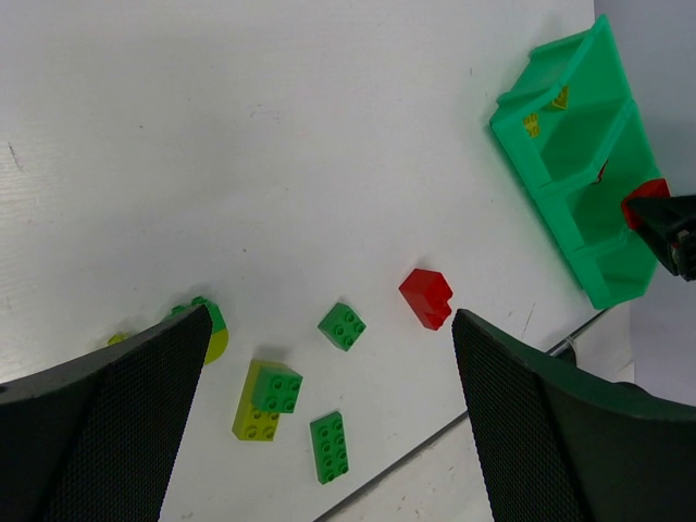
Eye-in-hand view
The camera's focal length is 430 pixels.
need width of the red lego at x=426, y=290 -> 4.4 centimetres.
How wide must the gripper open to fit around the dark green lego at x=342, y=325? -> 3.6 centimetres.
how long is the thing, the red lego at x=426, y=290 -> 6.2 centimetres.
What's the spatial distance between the yellow-green lego at x=255, y=424 and the dark green lego at x=342, y=325? -> 11.2 centimetres.
Is the green tray at x=588, y=131 or is the yellow-green lego at x=255, y=424 the farther one from the camera? -> The green tray.
